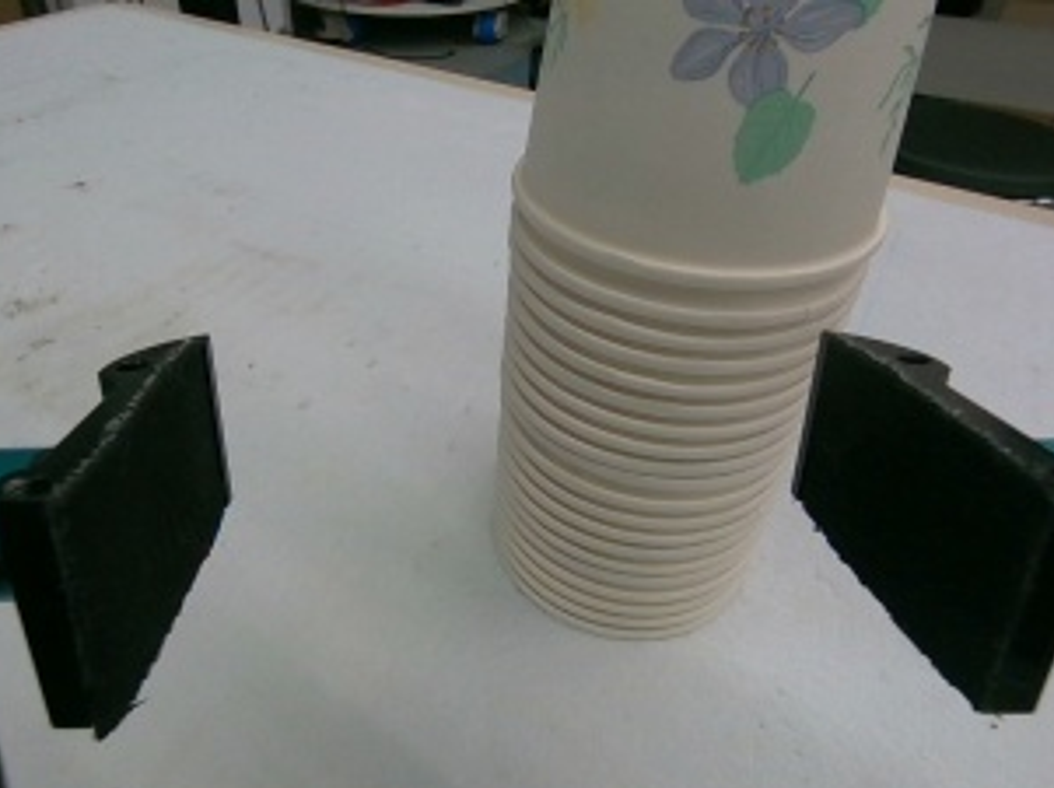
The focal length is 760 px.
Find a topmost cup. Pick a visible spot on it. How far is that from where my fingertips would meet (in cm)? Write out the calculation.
Where the fingertips would meet: pixel (511, 464), depth ≈ 11.2 cm
Topmost cup: pixel (716, 124), depth ≈ 11.8 cm
Forward = object depth − fingertip depth = 11.8 − 11.2 = 0.6 cm
Right of the fingertips ≈ 3.2 cm
Down from the fingertips ≈ -5.2 cm
Distance = √(forward² + right² + down²) = √(0.6² + 3.2² + (-5.2)²) = 6.1 cm
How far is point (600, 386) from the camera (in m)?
0.151
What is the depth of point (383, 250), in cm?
34.6
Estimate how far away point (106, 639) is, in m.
0.076
